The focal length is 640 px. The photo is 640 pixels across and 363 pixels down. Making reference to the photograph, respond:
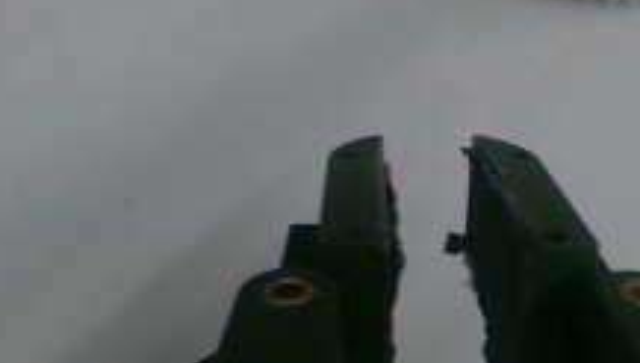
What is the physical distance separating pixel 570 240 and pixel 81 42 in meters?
0.158

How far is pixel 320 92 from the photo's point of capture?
0.181 m

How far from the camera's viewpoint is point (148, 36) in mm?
190

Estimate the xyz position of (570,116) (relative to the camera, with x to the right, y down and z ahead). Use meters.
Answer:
(0.072, -0.019, 0.177)

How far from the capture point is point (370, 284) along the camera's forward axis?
0.261 feet

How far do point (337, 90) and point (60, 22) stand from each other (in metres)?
0.085

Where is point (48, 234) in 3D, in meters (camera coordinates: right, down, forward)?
(-0.066, 0.013, 0.164)

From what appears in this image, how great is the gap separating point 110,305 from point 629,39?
165 mm

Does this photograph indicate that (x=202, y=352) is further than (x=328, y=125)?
No

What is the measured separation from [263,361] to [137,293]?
3.99 inches

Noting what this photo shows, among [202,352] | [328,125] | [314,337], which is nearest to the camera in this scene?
[314,337]

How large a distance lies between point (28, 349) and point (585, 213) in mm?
139

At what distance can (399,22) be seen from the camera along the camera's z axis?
0.629 feet

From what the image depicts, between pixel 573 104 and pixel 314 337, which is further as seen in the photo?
pixel 573 104

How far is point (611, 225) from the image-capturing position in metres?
0.162

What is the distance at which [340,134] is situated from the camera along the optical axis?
175 mm

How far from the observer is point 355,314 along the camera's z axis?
81 millimetres

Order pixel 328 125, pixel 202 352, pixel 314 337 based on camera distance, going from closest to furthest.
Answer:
pixel 314 337 < pixel 202 352 < pixel 328 125

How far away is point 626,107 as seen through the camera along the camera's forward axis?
0.178 metres

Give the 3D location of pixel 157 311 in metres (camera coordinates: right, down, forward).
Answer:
(-0.038, 0.030, 0.155)

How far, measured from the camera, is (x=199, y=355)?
0.150m

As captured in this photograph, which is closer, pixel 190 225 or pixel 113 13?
pixel 190 225
